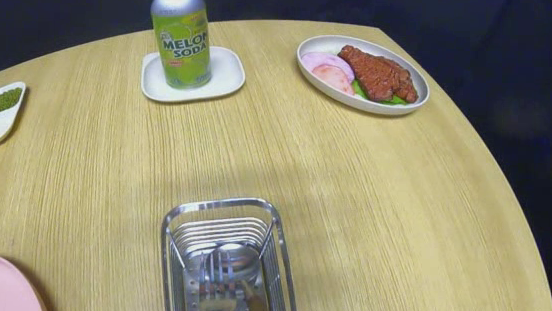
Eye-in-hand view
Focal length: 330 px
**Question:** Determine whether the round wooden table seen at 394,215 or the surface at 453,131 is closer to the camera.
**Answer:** the round wooden table seen at 394,215

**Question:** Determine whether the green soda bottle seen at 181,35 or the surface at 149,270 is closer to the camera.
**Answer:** the surface at 149,270

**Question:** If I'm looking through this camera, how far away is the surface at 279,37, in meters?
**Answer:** 0.564 meters

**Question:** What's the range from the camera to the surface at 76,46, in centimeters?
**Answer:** 54.4 centimeters

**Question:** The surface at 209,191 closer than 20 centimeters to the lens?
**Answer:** no

